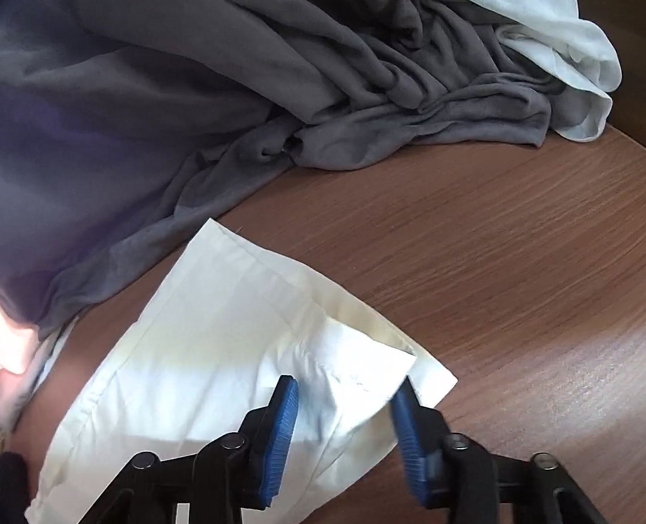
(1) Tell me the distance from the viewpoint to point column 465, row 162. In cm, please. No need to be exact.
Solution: It's about 20 centimetres away.
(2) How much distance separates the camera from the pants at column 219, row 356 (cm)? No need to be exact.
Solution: I'd estimate 17 centimetres.
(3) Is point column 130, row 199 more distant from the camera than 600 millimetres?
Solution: no
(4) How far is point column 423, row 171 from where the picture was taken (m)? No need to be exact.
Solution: Estimated at 0.21 metres.
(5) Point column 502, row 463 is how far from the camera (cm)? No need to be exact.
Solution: Roughly 6 centimetres from the viewpoint.
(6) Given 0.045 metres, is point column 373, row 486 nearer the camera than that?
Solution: no
